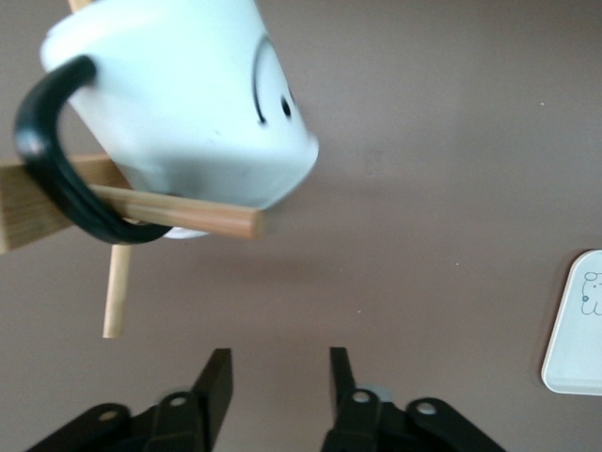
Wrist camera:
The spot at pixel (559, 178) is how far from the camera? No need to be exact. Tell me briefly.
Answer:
It's about 46 cm away.
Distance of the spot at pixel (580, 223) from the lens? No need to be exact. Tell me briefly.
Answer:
Depth: 48 cm.
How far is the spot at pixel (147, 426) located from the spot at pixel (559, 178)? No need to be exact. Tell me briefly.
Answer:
Roughly 53 cm.
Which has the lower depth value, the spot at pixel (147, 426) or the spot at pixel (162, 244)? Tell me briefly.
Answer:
The spot at pixel (147, 426).
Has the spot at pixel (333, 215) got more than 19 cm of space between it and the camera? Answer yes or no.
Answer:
yes
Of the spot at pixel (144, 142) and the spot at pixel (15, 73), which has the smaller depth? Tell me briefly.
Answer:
I'd say the spot at pixel (144, 142).
